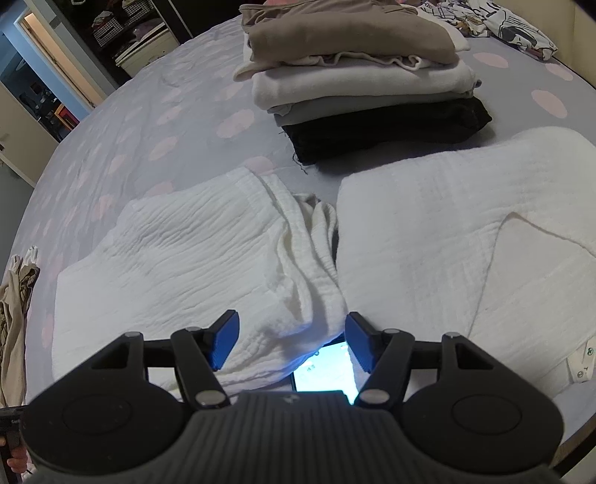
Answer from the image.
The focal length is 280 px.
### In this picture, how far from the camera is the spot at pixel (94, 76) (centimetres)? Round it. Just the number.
153

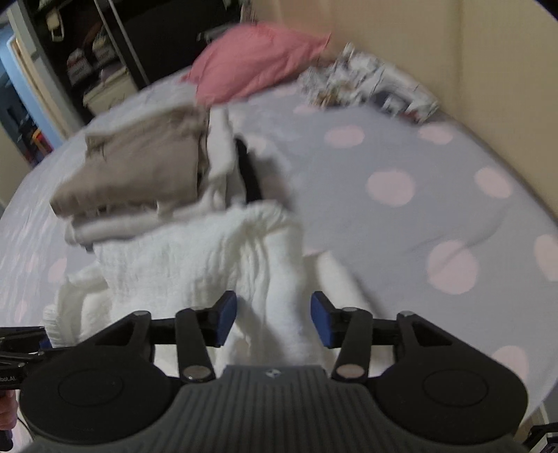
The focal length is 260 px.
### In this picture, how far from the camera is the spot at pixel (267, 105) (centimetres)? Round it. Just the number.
62

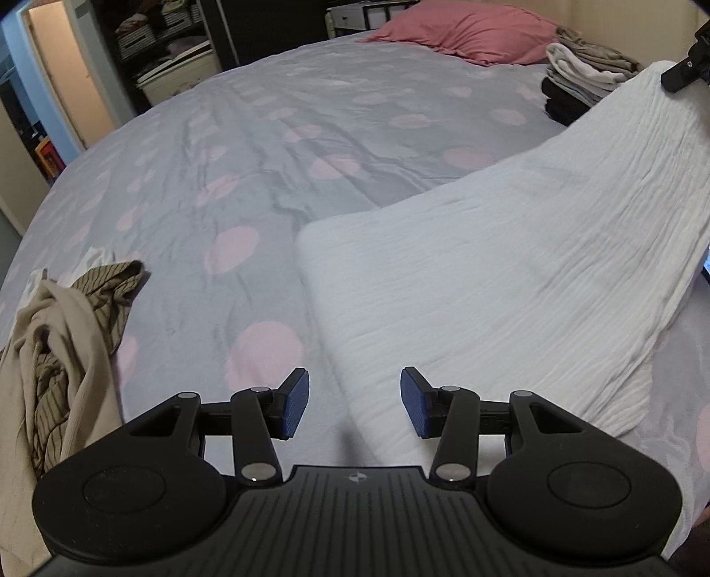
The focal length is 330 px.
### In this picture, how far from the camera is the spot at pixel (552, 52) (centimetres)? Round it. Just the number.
38

